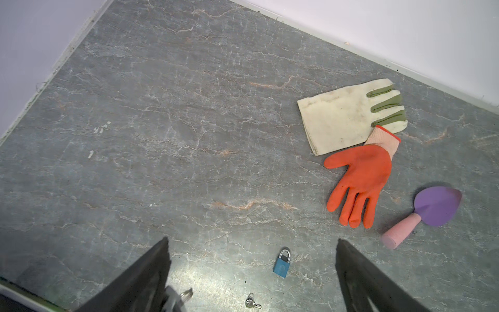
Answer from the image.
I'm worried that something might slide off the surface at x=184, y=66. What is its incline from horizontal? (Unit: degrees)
0 degrees.
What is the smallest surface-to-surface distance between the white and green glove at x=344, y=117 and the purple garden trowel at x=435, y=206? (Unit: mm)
127 mm.
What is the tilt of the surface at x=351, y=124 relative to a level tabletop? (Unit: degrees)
7 degrees.
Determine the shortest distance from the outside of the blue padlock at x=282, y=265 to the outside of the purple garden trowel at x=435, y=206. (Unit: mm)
173 mm.
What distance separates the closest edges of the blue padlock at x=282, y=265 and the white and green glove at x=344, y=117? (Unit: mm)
189 mm.
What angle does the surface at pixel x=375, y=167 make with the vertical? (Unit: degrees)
84 degrees.
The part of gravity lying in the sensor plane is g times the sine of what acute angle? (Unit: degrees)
12 degrees.
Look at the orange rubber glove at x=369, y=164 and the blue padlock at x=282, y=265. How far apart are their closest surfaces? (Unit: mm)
109 mm.
